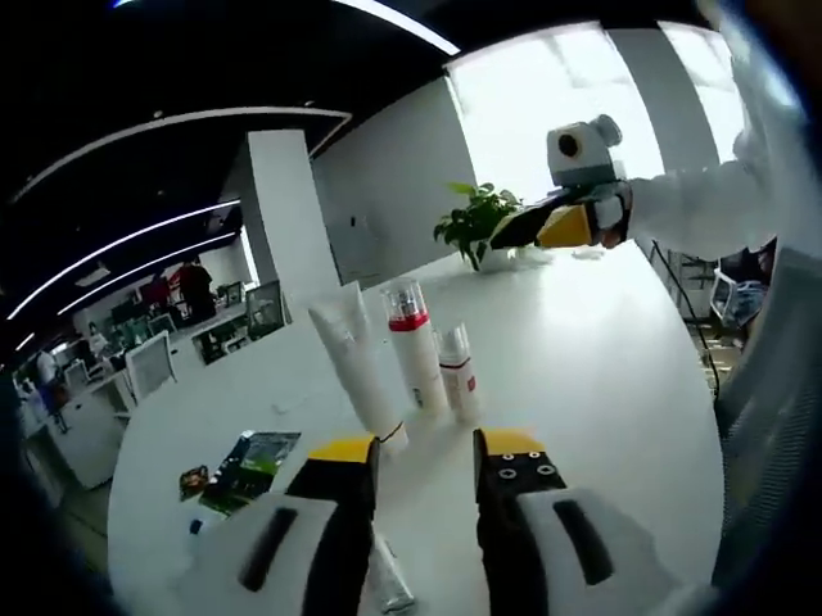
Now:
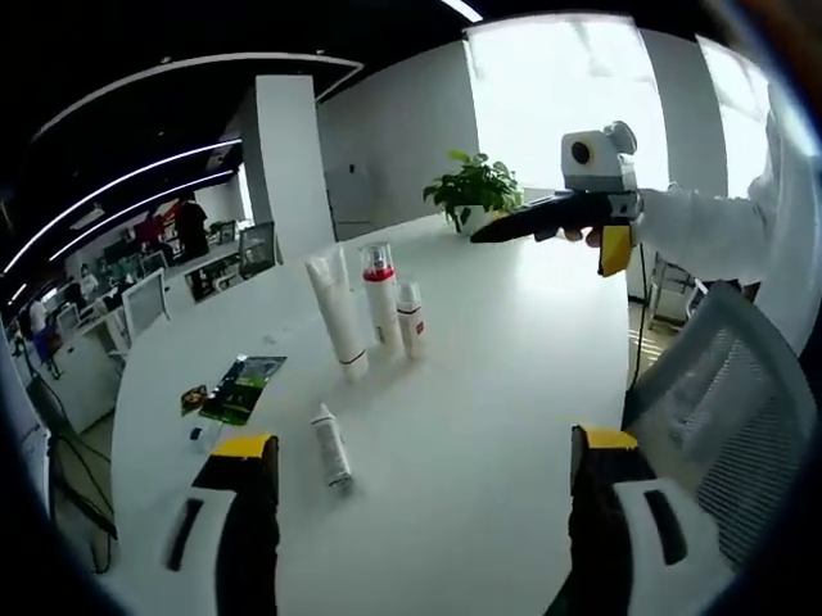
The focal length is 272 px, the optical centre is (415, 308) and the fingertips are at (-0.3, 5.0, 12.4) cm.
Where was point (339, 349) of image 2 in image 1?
[368, 422]
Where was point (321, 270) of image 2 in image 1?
[332, 317]
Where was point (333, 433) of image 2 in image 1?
[378, 546]
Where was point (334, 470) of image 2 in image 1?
[388, 594]
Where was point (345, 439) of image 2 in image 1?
[394, 550]
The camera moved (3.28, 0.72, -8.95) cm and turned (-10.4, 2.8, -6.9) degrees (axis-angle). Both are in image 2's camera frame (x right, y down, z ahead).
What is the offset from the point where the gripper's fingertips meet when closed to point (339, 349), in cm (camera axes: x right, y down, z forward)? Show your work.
Same point in image 1: (368, 422)
Lens distortion: too large to triangulate
Estimated depth ≈ 34.9 cm
Right of the camera ≈ -10.1 cm
Down from the camera ≈ 5.5 cm
From the fingertips = (right, down, depth) - fingertips = (-10.1, 5.5, 34.9) - (-0.3, 5.0, 12.4) = (-9.8, 0.5, 22.5) cm
Between the fingers? no
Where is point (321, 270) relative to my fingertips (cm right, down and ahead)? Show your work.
Same point in image 1: (332, 317)
Lens distortion: too large to triangulate
Estimated depth ≈ 30.2 cm
Right of the camera ≈ -11.0 cm
Down from the camera ≈ -4.5 cm
From the fingertips = (right, down, depth) - fingertips = (-11.0, -4.5, 30.2) - (-0.3, 5.0, 12.4) = (-10.7, -9.5, 17.8) cm
Between the fingers? no
